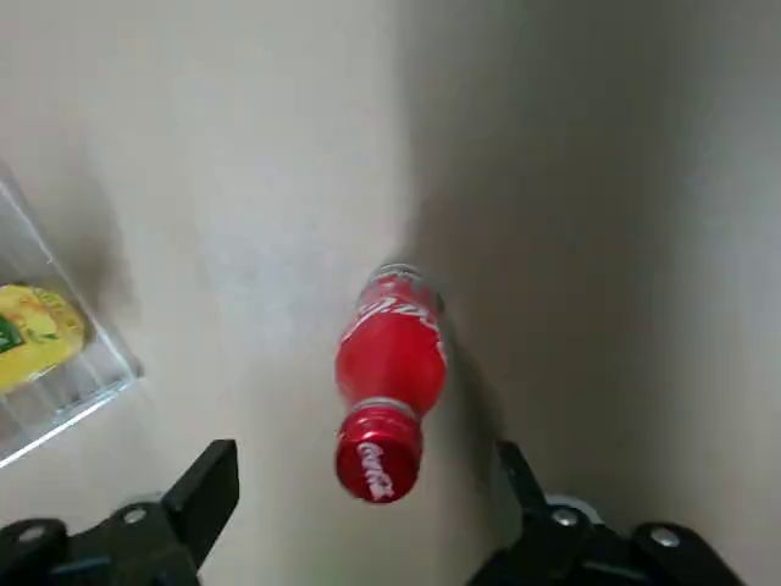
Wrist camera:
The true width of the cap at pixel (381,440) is 3 cm.
